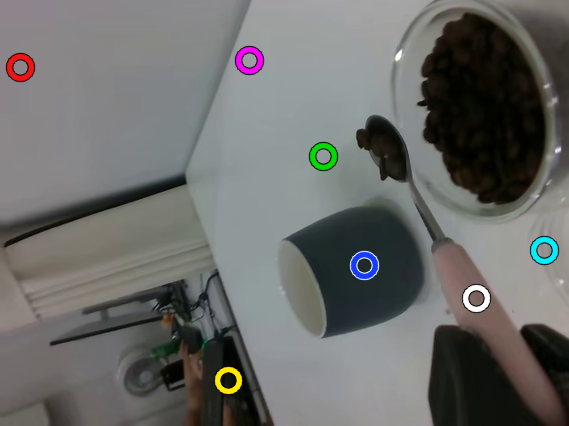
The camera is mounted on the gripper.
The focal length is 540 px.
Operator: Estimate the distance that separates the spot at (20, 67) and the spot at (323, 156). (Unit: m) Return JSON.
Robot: {"result_m": 0.302}
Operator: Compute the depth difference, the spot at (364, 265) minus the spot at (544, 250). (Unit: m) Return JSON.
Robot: {"result_m": 0.080}
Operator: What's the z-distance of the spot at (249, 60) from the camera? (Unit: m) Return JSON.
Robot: {"result_m": 0.580}
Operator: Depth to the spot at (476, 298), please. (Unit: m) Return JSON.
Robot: {"result_m": 0.122}
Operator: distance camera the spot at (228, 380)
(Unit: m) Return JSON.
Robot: {"result_m": 1.439}
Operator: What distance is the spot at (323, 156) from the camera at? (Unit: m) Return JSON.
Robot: {"result_m": 0.493}
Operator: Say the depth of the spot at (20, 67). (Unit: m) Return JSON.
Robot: {"result_m": 0.523}
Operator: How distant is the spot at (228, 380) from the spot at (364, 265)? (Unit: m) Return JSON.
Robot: {"result_m": 1.150}
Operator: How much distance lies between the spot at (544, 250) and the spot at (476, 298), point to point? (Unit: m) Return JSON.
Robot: {"result_m": 0.202}
